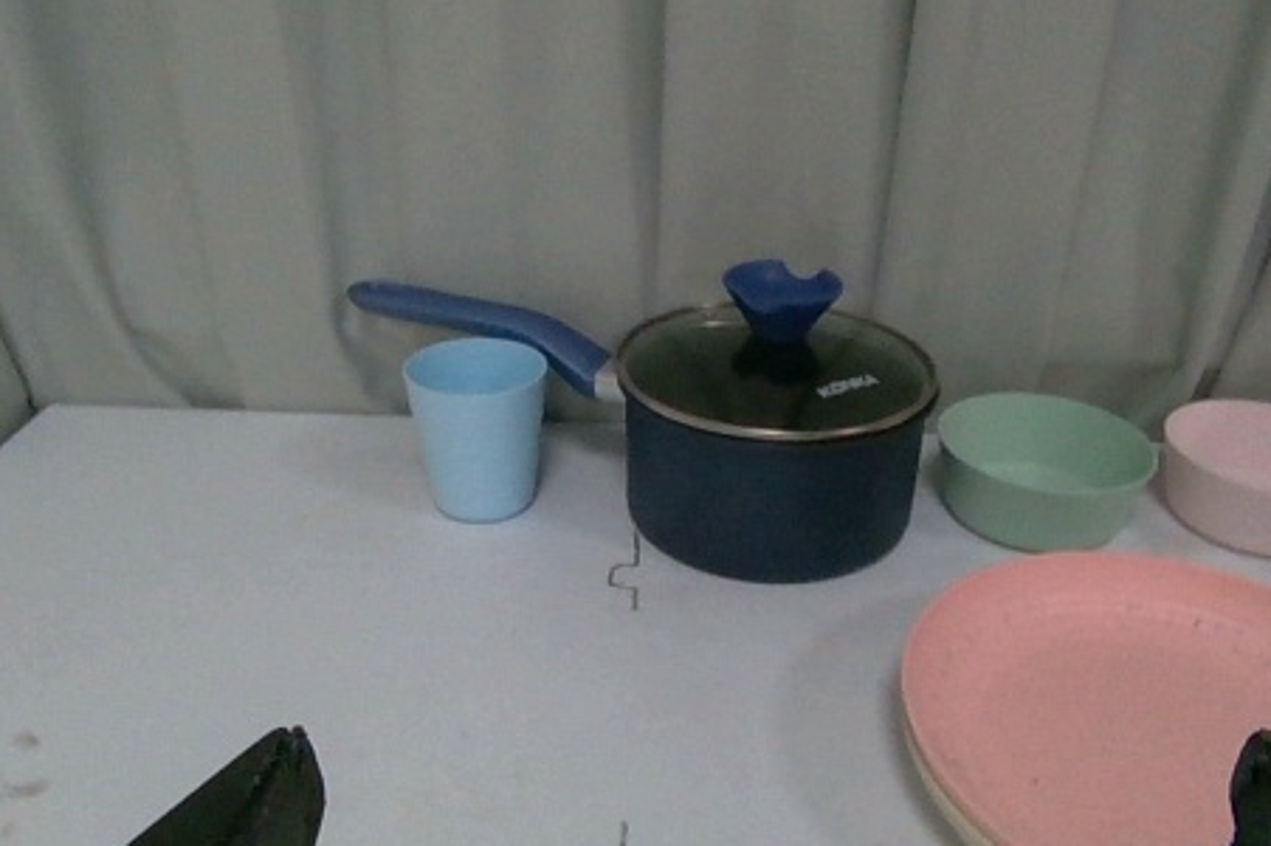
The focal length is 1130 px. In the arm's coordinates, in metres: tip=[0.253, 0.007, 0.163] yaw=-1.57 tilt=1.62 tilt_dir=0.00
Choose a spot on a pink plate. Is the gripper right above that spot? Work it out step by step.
Pink plate: pixel (1086, 692)
Going straight down, the gripper lands: below the image
Gap right in the image ~ 0.193 m
Gap up in the image ~ 0.317 m
Image right, in the arm's axes = (cos(yaw), sin(yaw)) = (cos(-1.57), sin(-1.57)) = (0.001, -1.000)
Image up, in the arm's axes = (-sin(yaw), cos(yaw)) = (1.000, 0.001)
Move = gap right * image right + gap up * image up = 0.193 * (0.001, -1.000) + 0.317 * (1.000, 0.001) = (0.317, -0.193) m
New position = tip + move = (0.253, 0.007) + (0.317, -0.193) = (0.570, -0.186) m
Distance to move = sqrt(0.317**2 + (-0.193)**2) = 0.371 m
Lined up (within 0.02 m)? 0.371 >= 0.02, so no
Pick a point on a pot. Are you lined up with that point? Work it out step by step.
Pot: pixel (759, 446)
Going straight down, the gripper lands: below the image
Gap right in the image ~ 0.051 m
Gap up in the image ~ 0.404 m
Image right, in the arm's axes = (cos(yaw), sin(yaw)) = (cos(-1.57), sin(-1.57)) = (0.001, -1.000)
Image up, in the arm's axes = (-sin(yaw), cos(yaw)) = (1.000, 0.001)
Move = gap right * image right + gap up * image up = 0.051 * (0.001, -1.000) + 0.404 * (1.000, 0.001) = (0.404, -0.051) m
New position = tip + move = (0.253, 0.007) + (0.404, -0.051) = (0.657, -0.044) m
Distance to move = sqrt(0.404**2 + (-0.051)**2) = 0.407 m
Lined up (within 0.02 m)? 0.407 >= 0.02, so no
